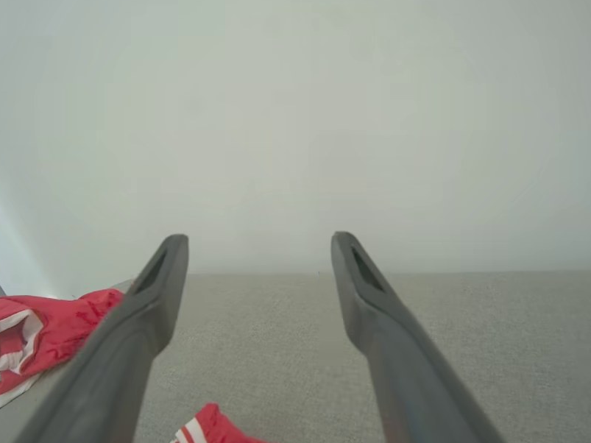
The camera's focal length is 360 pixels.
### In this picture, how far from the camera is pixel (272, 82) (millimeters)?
569

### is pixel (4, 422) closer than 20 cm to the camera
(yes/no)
no

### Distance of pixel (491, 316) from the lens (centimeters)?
33.6

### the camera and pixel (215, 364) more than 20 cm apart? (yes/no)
yes

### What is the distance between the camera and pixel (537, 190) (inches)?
19.3

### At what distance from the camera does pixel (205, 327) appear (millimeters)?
429

